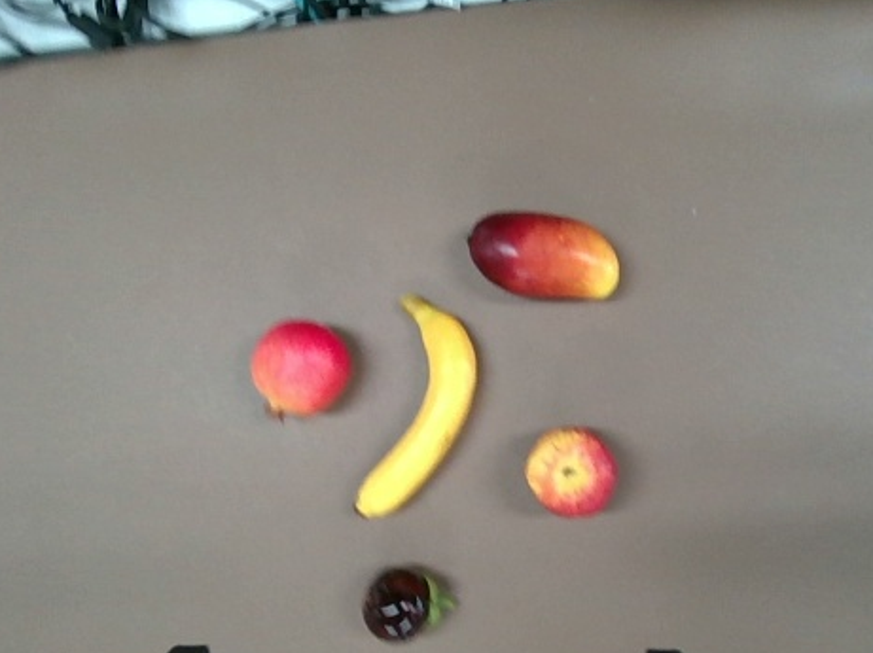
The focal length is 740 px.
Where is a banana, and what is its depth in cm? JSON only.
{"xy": [398, 477], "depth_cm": 60.9}
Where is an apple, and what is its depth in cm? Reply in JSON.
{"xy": [570, 464], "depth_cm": 56.2}
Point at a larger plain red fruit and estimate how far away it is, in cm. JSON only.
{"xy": [302, 366], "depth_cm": 58.1}
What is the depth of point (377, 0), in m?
0.630
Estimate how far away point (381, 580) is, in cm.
61.1
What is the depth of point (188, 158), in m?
0.661
